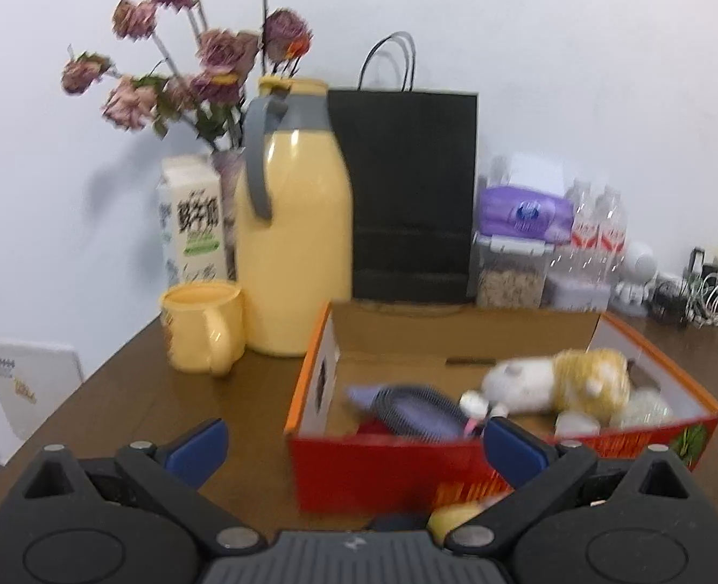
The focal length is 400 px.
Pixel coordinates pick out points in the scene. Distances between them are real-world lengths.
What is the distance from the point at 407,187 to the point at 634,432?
1.405ft

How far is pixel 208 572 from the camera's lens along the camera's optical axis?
0.153 ft

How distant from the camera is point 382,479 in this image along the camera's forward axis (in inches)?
8.52

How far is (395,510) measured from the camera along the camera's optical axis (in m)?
0.227

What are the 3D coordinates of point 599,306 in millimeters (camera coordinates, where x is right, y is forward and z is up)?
(384, 560, -17)

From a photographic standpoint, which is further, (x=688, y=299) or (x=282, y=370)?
(x=688, y=299)

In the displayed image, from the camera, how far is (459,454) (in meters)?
0.208

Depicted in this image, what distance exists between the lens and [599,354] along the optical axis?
0.931ft

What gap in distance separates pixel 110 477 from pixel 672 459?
0.138 m

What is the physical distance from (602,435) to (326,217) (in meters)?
0.336

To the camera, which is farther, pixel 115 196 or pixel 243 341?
pixel 115 196

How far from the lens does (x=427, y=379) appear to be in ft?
1.346

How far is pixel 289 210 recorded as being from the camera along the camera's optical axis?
408mm

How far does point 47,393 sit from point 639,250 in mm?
1389

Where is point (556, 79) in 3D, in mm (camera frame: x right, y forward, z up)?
(346, 578, 382)

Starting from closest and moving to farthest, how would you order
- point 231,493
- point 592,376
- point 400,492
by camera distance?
point 400,492
point 231,493
point 592,376

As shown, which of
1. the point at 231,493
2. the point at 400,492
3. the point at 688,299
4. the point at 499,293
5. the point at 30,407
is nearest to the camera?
the point at 400,492

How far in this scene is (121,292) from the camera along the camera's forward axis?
71.9 cm

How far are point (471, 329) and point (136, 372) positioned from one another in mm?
382

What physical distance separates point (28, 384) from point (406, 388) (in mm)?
1057

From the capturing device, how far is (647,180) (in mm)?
619

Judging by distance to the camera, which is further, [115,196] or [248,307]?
[115,196]

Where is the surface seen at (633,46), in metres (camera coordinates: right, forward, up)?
(0.533, 0.538, 0.493)
